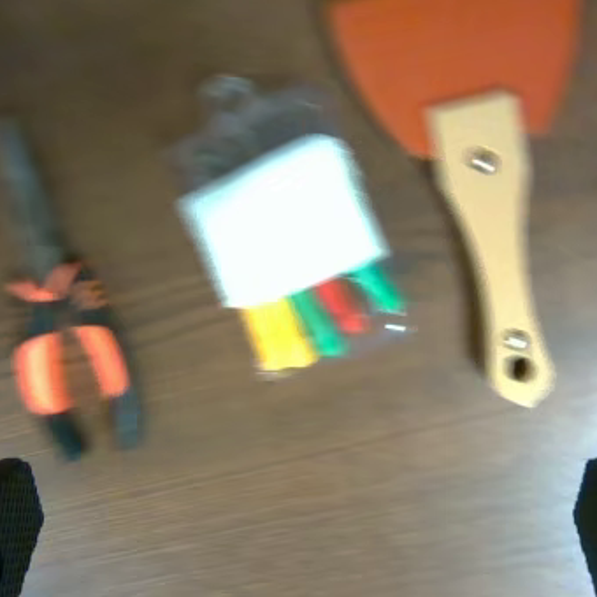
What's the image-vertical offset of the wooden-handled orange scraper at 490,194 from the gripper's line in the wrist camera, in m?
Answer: Up 0.006 m.
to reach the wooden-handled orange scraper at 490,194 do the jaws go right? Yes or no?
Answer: Yes.
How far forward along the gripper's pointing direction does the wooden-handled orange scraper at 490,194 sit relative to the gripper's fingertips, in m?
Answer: About 0.155 m.
